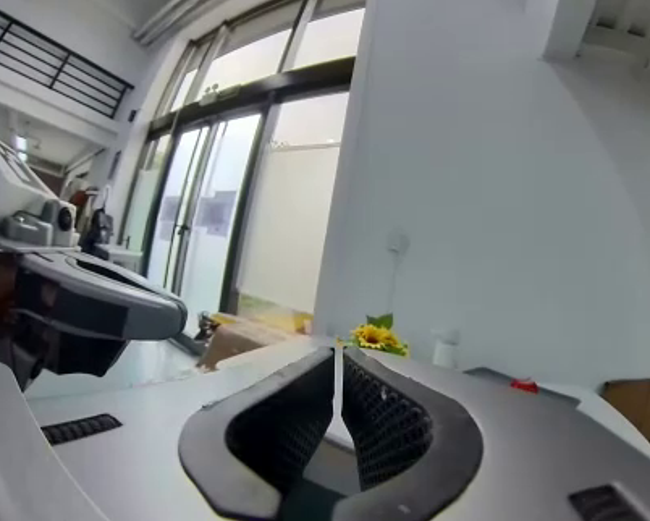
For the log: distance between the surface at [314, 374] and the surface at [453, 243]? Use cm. About 108.3 cm
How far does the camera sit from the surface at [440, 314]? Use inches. About 40.0 in
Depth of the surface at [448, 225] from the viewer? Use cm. About 102.1 cm
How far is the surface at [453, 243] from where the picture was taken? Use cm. About 100.9 cm
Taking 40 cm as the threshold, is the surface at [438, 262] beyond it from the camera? Yes
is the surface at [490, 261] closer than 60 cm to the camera No
